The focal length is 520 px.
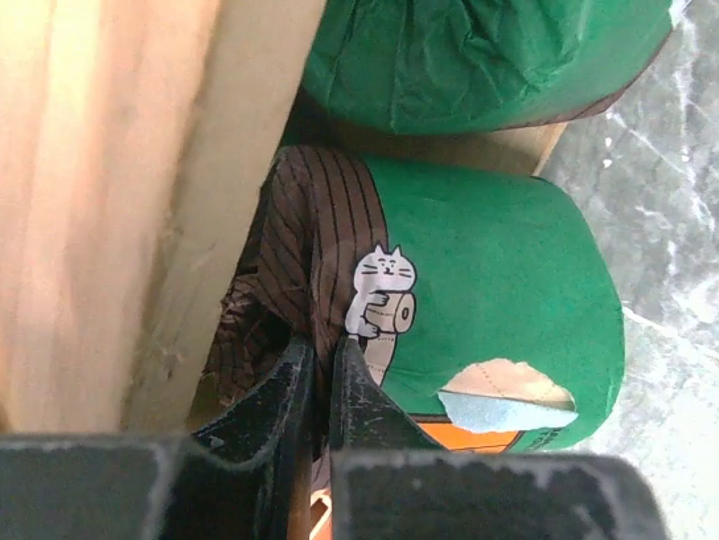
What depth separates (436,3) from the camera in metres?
0.127

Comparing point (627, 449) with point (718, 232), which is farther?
point (627, 449)

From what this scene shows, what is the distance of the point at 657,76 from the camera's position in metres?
0.262

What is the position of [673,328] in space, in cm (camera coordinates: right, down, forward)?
(17.1, 3.2, 28.1)

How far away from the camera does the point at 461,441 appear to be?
0.505 feet

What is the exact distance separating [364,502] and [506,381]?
0.133 meters

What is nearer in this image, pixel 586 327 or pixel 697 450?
pixel 586 327

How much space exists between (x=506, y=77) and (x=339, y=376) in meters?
0.081

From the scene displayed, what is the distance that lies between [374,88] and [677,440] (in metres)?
0.272

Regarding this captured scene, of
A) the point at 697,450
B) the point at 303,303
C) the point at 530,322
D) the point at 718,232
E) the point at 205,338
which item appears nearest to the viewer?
the point at 205,338

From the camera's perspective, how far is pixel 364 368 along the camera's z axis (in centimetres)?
11.5

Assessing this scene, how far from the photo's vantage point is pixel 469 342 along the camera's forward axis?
150 millimetres

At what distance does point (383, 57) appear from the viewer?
0.141 m

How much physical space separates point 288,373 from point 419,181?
8.1 cm

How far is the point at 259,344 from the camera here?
0.153m

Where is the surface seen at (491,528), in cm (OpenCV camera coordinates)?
(0.8, 1.6, 3.1)

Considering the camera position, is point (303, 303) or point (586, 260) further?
point (586, 260)

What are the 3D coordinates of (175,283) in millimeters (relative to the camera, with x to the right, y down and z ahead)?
(-20, 2, 56)

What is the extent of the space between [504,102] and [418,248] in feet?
0.145

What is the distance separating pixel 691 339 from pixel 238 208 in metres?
0.296

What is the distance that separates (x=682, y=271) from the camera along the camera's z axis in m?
0.273

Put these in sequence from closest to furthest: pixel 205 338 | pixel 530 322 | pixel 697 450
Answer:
1. pixel 205 338
2. pixel 530 322
3. pixel 697 450

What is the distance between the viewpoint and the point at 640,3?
0.450 ft
